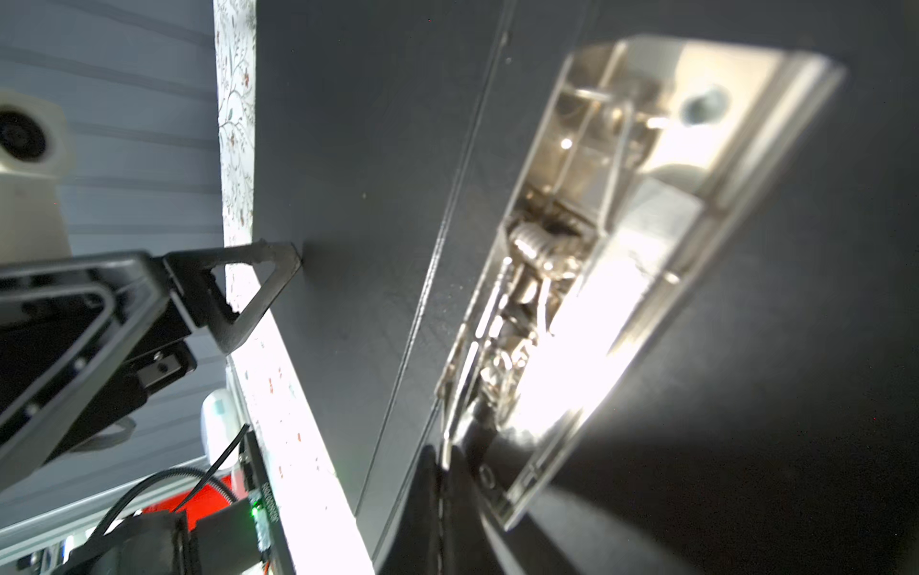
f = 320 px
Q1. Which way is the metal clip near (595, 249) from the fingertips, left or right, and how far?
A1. Estimate: 0.029 meters to the right.

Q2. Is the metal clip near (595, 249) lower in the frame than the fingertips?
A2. No.

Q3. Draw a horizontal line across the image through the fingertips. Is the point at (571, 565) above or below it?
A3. In the image, the point at (571, 565) is below the fingertips.

